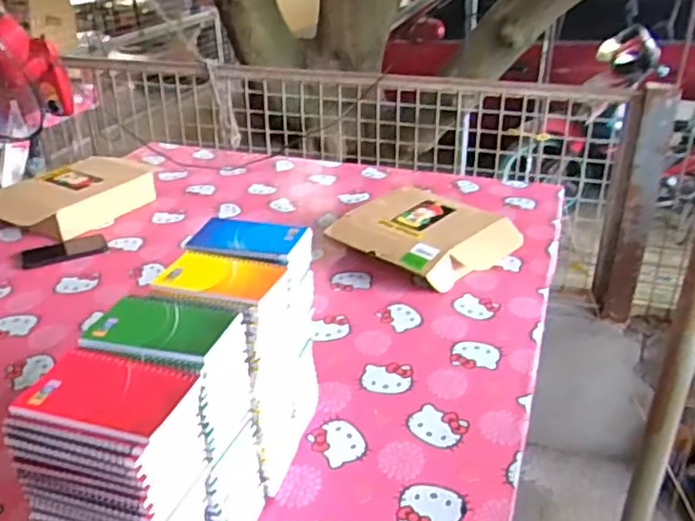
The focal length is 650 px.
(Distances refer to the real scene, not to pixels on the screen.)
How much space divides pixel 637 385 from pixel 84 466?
170.6cm

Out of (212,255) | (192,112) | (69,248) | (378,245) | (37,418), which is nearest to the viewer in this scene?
(37,418)

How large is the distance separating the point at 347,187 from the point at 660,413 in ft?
3.057

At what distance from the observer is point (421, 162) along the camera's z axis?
73.58 inches

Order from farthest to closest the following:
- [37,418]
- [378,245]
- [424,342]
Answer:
[378,245], [424,342], [37,418]

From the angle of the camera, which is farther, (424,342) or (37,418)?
(424,342)

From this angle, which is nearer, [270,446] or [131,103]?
[270,446]

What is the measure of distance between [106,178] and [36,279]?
1.262 feet

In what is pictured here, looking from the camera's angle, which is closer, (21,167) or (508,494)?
(508,494)

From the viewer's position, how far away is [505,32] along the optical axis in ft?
8.943

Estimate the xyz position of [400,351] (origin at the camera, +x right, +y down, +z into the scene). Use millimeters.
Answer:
(88, 153, 1087)

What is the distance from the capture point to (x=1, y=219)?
5.038 feet

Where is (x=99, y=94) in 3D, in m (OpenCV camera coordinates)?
(-0.839, -0.562, 2.263)

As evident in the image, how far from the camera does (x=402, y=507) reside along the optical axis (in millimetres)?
802

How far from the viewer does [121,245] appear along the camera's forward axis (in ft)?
4.801

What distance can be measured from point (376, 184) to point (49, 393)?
1289 mm

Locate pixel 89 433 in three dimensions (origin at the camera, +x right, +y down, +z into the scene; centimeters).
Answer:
(-20.4, 13.7, 52.2)

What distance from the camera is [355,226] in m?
1.359

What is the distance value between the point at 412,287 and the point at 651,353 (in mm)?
950

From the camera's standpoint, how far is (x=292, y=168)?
1901 mm

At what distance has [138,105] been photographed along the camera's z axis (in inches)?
85.00

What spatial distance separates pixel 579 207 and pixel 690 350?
84.1 centimetres

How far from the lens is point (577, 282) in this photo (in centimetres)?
204.0
